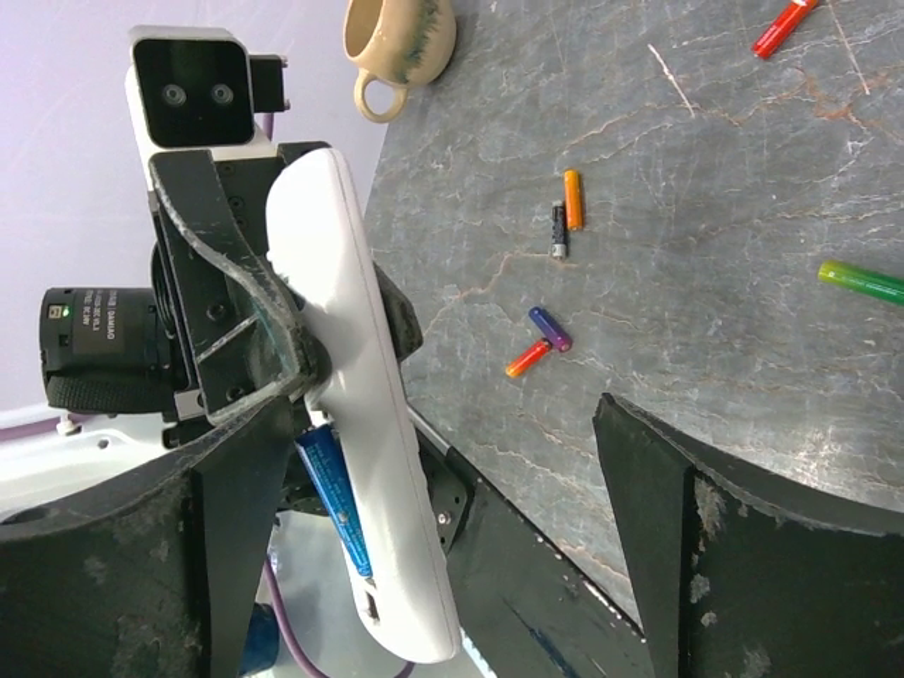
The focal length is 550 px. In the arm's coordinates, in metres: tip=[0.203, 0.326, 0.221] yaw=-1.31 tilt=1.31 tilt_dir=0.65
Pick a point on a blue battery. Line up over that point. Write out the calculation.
Blue battery: pixel (318, 448)
Where the gripper would land: (441, 407)
Gap right in the image: about -0.018 m
Gap up in the image: about -0.011 m
Image right, in the arm's axes = (cos(yaw), sin(yaw)) = (cos(-1.31), sin(-1.31)) = (0.258, -0.966)
Image up, in the arm's axes = (-sin(yaw), cos(yaw)) = (0.966, 0.258)
Move = gap right * image right + gap up * image up = -0.018 * (0.258, -0.966) + (-0.011) * (0.966, 0.258) = (-0.015, 0.015) m
New position = tip + move = (0.203, 0.326) + (-0.015, 0.015) = (0.188, 0.341) m
Distance to move = sqrt((-0.015)^2 + 0.015^2) = 0.021 m
Lined up already (within 0.02 m)? 0.021 >= 0.02, so no
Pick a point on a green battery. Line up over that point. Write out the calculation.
Green battery: pixel (886, 288)
Where the gripper would land: (441, 407)
Gap right in the image: about 0.054 m
Gap up in the image: about 0.057 m
Image right, in the arm's axes = (cos(yaw), sin(yaw)) = (cos(-1.31), sin(-1.31)) = (0.258, -0.966)
Image up, in the arm's axes = (-sin(yaw), cos(yaw)) = (0.966, 0.258)
Move = gap right * image right + gap up * image up = 0.054 * (0.258, -0.966) + 0.057 * (0.966, 0.258) = (0.069, -0.037) m
New position = tip + move = (0.203, 0.326) + (0.069, -0.037) = (0.272, 0.289) m
Distance to move = sqrt(0.069^2 + (-0.037)^2) = 0.078 m
Lined up already (within 0.02 m)? 0.078 >= 0.02, so no
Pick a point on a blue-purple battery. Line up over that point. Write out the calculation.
Blue-purple battery: pixel (544, 321)
Where the gripper would land: (441, 407)
Gap right in the image: about -0.146 m, after correcting for the viewing angle (in raw pixels, the point is right of the landing spot)
Gap up in the image: about 0.086 m
Image right, in the arm's axes = (cos(yaw), sin(yaw)) = (cos(-1.31), sin(-1.31)) = (0.258, -0.966)
Image up, in the arm's axes = (-sin(yaw), cos(yaw)) = (0.966, 0.258)
Move = gap right * image right + gap up * image up = -0.146 * (0.258, -0.966) + 0.086 * (0.966, 0.258) = (0.045, 0.163) m
New position = tip + move = (0.203, 0.326) + (0.045, 0.163) = (0.248, 0.489) m
Distance to move = sqrt(0.045^2 + 0.163^2) = 0.169 m
Lined up already (within 0.02 m)? 0.169 >= 0.02, so no
